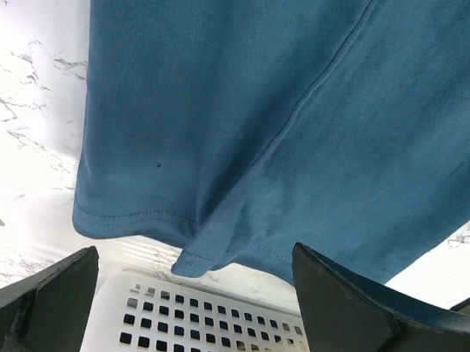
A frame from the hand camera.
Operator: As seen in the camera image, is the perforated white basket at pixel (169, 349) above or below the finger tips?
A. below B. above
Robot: A
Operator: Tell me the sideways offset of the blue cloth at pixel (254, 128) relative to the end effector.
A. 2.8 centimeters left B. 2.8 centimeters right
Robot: B
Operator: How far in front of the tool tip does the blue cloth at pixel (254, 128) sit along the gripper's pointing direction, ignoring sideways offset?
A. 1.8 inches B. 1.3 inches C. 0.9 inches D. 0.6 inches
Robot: A
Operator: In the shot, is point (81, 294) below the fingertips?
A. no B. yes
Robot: B
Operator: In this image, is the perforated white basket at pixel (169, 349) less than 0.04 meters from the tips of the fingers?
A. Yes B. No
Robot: B
